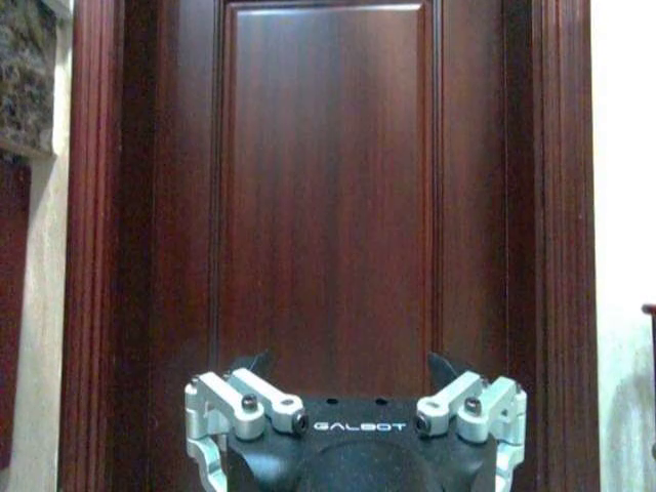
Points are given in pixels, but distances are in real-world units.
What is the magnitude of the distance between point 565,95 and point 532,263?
0.657 ft

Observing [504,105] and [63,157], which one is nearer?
[63,157]

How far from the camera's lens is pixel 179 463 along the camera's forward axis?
64.6 centimetres

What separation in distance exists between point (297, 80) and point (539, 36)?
1.379ft

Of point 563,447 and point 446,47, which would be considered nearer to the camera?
point 563,447

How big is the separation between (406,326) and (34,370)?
643 millimetres

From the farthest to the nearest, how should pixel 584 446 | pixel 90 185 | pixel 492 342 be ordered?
1. pixel 492 342
2. pixel 90 185
3. pixel 584 446

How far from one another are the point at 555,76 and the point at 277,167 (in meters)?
0.48

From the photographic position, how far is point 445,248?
2.064 feet

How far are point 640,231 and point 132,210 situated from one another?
835 mm

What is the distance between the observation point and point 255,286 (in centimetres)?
64.8

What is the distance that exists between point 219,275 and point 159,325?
13.8cm

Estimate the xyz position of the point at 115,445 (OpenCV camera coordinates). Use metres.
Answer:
(-0.360, 0.243, 0.548)

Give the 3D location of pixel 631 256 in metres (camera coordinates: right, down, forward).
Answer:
(0.462, 0.008, 0.512)

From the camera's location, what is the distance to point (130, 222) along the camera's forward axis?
0.58 metres

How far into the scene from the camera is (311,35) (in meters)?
0.66

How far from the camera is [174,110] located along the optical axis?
2.172ft

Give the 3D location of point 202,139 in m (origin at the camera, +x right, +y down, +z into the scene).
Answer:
(-0.258, -0.163, 0.658)

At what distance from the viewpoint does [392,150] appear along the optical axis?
0.64 meters

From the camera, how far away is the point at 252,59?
2.169 feet

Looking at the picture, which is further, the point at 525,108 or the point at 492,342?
the point at 492,342

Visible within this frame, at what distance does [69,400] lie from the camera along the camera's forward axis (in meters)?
0.52

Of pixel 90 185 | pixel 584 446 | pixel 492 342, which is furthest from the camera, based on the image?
pixel 492 342
